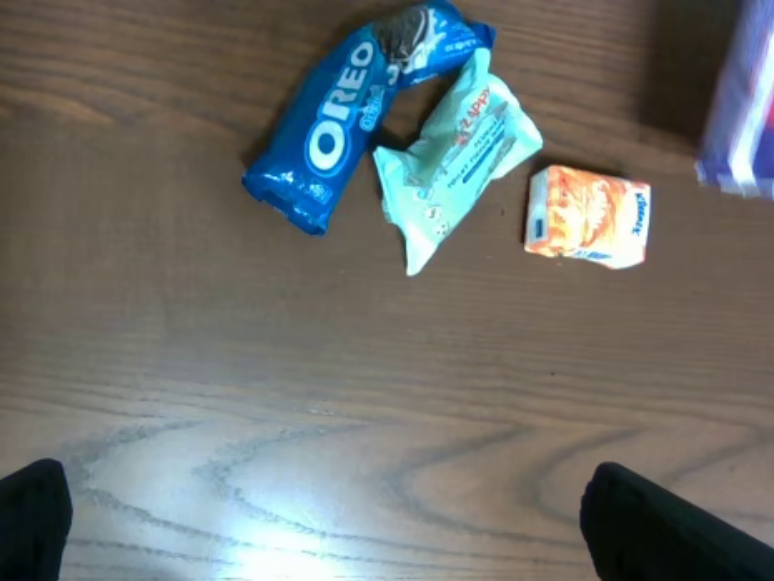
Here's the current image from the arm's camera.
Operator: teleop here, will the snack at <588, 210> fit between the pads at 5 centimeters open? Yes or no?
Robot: no
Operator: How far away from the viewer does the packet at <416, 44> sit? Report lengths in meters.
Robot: about 0.317 meters
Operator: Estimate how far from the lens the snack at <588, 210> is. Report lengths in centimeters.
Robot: about 34.5 centimeters
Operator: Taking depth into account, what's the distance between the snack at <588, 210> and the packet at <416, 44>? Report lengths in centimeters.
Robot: about 15.1 centimeters
